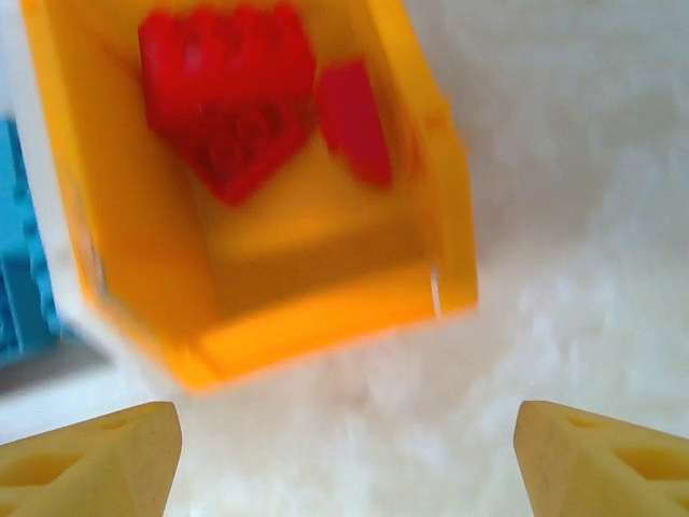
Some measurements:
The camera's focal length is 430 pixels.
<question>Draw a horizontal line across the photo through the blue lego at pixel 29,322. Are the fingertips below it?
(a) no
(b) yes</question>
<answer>b</answer>
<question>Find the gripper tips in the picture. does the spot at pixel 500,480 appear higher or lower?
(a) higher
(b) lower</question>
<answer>b</answer>
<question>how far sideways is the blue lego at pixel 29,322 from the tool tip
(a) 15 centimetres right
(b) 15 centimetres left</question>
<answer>b</answer>
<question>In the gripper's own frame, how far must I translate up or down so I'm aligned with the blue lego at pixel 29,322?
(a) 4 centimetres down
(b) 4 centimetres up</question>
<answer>a</answer>
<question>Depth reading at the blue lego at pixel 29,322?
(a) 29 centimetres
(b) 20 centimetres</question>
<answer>b</answer>
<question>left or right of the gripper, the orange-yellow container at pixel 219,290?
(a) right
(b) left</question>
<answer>b</answer>
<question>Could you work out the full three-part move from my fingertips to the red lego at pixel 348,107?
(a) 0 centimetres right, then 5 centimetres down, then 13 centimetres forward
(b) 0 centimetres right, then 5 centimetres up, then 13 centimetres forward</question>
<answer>b</answer>
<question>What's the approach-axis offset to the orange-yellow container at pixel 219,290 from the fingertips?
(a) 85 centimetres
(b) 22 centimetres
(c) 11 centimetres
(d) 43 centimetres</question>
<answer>c</answer>
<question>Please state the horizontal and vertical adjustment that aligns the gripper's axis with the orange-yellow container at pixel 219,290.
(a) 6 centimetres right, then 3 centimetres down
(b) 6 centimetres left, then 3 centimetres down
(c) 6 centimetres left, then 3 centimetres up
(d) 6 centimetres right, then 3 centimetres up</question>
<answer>b</answer>
